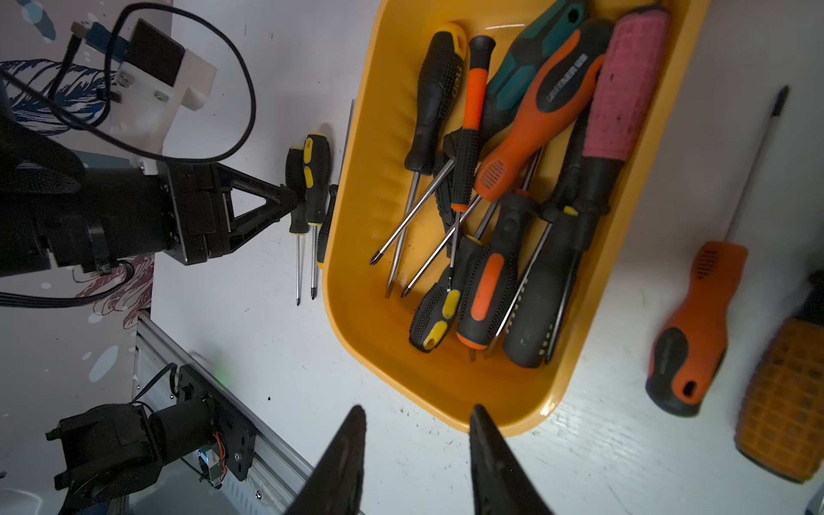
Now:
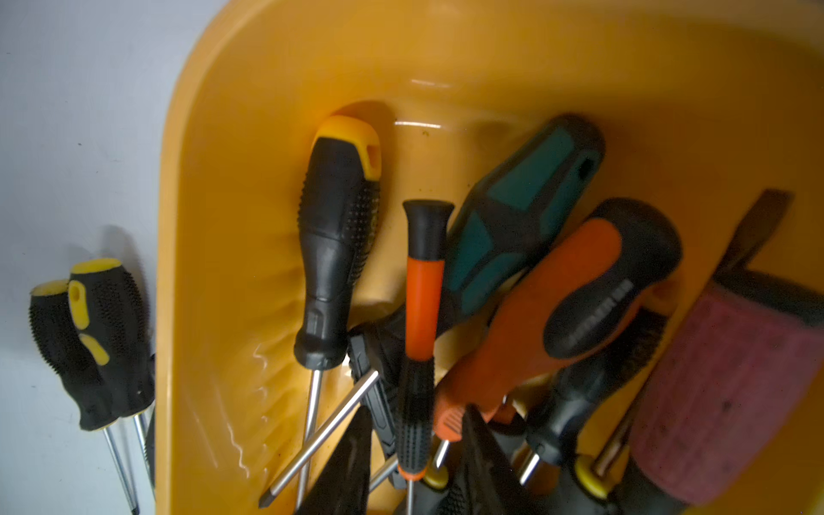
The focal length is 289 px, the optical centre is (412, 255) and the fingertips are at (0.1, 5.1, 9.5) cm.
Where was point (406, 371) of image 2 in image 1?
[462, 135]
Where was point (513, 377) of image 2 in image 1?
[522, 136]
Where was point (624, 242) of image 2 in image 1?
[582, 35]
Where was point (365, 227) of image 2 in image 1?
[452, 80]
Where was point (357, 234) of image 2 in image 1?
[447, 83]
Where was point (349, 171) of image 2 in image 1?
[446, 46]
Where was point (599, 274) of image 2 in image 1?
[567, 54]
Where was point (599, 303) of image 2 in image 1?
[567, 70]
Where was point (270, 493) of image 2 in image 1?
[379, 253]
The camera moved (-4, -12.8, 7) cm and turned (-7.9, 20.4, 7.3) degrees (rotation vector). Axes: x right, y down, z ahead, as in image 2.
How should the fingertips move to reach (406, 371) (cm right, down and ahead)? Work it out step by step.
Same point in image 1: (462, 135)
Lens distortion: small, but non-square pixels can throw off triangulation
Depth by eye ~ 9.8 cm
Right of the camera ~ -0.2 cm
Down from the camera ~ 3.7 cm
From the fingertips = (right, down, depth) - fingertips = (-0.2, 3.7, 9.8) - (0.1, 5.1, 9.5) = (-0.3, -1.4, 0.3) cm
Is that point where the fingertips would close? maybe
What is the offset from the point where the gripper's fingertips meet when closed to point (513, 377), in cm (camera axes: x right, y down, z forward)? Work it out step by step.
Same point in image 1: (522, 136)
Lens distortion: small, but non-square pixels can throw off triangulation
Depth by eye ~ 9.6 cm
Right of the camera ~ 3.4 cm
Down from the camera ~ 3.8 cm
From the fingertips = (right, down, depth) - fingertips = (3.4, 3.8, 9.6) - (0.1, 5.1, 9.5) = (3.3, -1.3, 0.1) cm
Is that point where the fingertips would close? maybe
